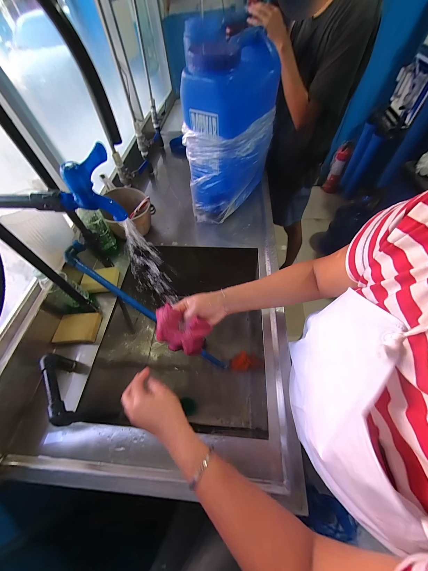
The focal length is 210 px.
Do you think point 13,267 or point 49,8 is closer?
point 49,8

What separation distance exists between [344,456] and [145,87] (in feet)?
5.012

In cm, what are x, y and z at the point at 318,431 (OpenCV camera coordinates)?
(12.6, 17.6, 24.8)

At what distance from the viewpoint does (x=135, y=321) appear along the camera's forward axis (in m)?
0.924

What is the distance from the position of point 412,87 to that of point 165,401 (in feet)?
7.184

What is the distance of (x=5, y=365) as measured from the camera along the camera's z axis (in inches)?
16.80

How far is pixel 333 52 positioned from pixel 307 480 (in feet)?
4.167

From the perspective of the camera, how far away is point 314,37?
2.280 ft

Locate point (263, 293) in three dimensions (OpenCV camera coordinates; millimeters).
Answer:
(103, 17, 429)

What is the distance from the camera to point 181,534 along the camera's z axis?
17.77 inches

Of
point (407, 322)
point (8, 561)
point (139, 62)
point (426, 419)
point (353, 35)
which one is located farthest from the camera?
point (139, 62)

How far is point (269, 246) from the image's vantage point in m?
0.683

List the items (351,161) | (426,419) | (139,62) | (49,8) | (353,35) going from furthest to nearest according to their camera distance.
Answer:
(351,161) > (139,62) > (353,35) > (49,8) > (426,419)

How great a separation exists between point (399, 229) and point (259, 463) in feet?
1.490

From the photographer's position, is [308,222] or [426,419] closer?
[426,419]

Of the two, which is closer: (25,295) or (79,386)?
(79,386)

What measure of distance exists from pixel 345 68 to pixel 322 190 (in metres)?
1.667

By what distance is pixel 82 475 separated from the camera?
40.1 centimetres

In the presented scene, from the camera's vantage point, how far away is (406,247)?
0.215m

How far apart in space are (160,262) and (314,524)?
70.4 centimetres

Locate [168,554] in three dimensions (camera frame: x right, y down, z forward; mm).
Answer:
(-91, 534, 408)

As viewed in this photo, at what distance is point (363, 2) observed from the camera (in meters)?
0.608

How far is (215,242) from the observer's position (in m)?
0.702
